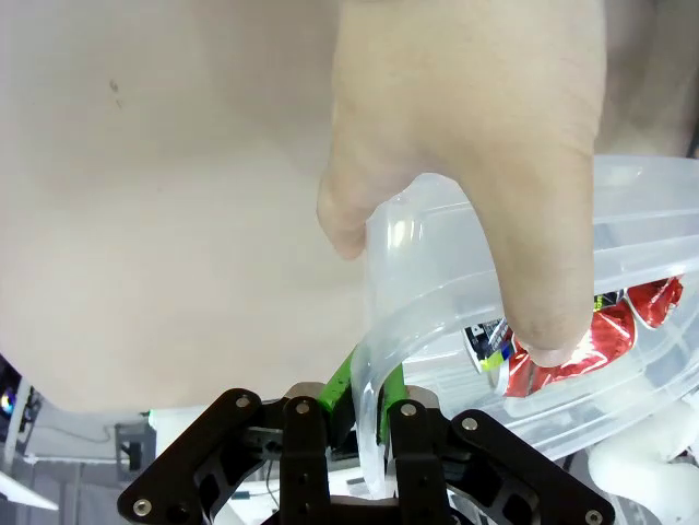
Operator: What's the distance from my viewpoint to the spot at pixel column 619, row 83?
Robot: 0.27 m
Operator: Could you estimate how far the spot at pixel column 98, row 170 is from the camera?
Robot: 0.26 m
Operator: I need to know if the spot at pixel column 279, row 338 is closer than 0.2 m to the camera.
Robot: nope
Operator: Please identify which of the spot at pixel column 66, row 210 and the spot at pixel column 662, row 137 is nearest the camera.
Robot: the spot at pixel column 66, row 210
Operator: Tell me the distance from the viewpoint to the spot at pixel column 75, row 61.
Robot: 0.20 m
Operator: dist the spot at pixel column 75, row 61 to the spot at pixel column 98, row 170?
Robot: 0.09 m
